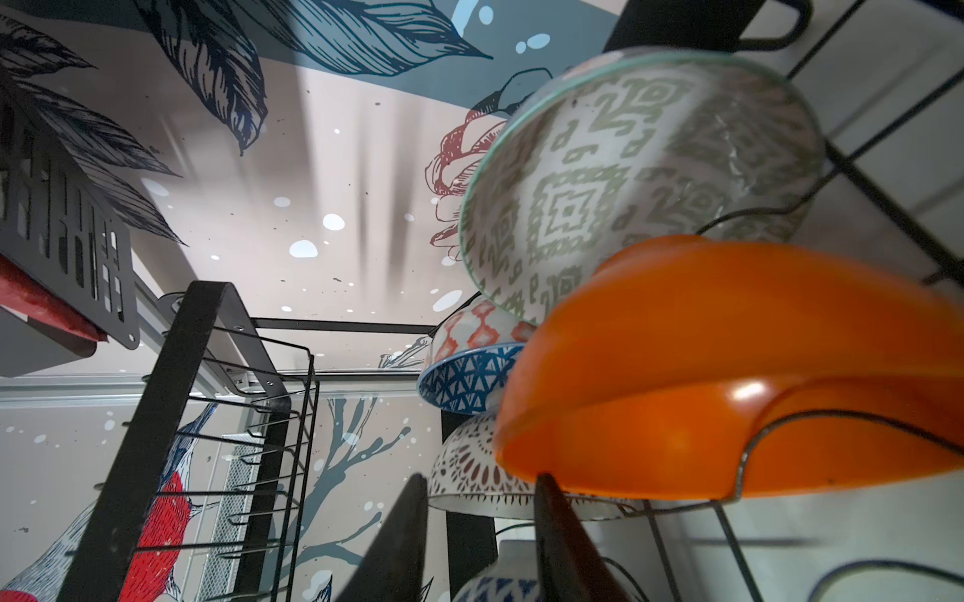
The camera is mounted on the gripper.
Which is closest to the pincers, the grey-green patterned bowl at (657, 141) or the orange bowl at (708, 337)?
=> That would be the orange bowl.
